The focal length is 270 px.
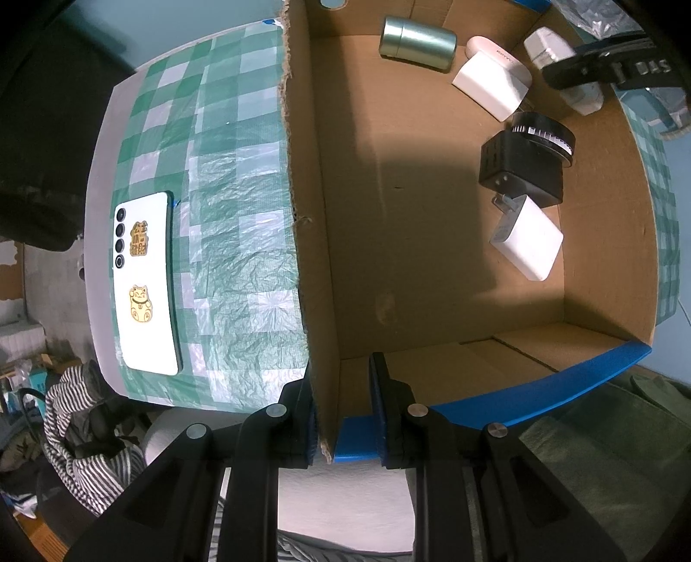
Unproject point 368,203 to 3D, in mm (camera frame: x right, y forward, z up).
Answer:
(18, 179, 62)

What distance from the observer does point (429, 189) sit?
17.8 cm

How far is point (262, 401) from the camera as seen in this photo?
0.20 m

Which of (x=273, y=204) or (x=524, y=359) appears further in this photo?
(x=273, y=204)

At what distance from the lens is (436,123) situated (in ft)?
0.57

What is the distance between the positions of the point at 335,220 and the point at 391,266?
0.05 metres

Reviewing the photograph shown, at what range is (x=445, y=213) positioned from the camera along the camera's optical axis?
18.0 cm

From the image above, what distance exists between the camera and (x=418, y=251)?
18.3 cm

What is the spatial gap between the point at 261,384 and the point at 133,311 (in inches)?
5.33

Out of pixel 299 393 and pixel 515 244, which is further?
pixel 515 244

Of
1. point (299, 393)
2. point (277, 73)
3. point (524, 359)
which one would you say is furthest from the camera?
point (277, 73)

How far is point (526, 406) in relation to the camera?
86 millimetres

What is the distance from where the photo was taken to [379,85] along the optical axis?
0.556 ft

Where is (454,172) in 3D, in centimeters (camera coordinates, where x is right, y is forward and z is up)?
(8.6, 17.7, 9.2)

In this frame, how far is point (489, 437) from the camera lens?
0.198 ft

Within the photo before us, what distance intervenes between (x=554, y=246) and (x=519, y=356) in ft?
0.30

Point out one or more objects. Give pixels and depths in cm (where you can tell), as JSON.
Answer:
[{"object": "pale green metallic tin", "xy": [416, 36]}, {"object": "green-and-white checked cloth", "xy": [225, 172], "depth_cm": 17.8}, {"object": "black adapter", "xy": [521, 171], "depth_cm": 13.8}, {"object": "brown box", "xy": [432, 259], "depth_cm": 18.3}]

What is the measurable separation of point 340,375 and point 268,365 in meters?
0.07
